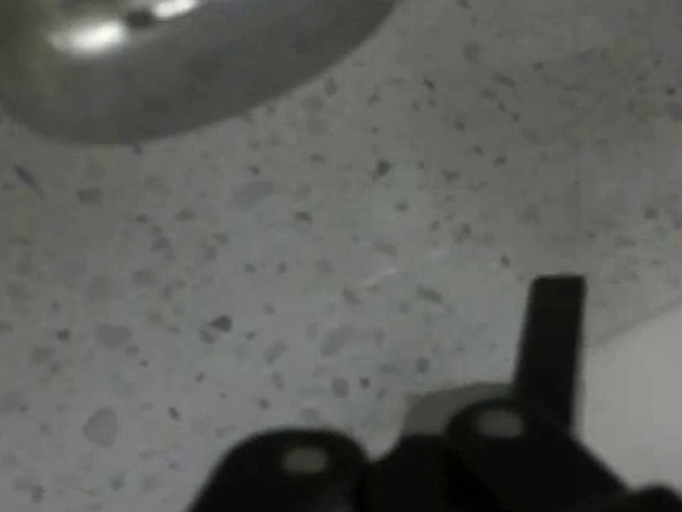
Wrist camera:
Q1. Is the spot at pixel (51, 260) nearer the camera than the spot at pixel (577, 112) is? Answer in JSON.
A1. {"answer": true}

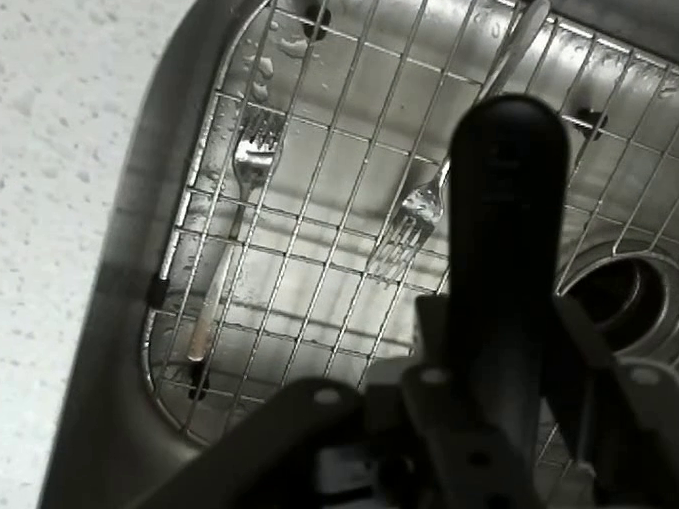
Q2. Is the spot at pixel (226, 309) nearer the camera than the drain at (619, 297) is? Answer in JSON.
A2. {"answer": true}

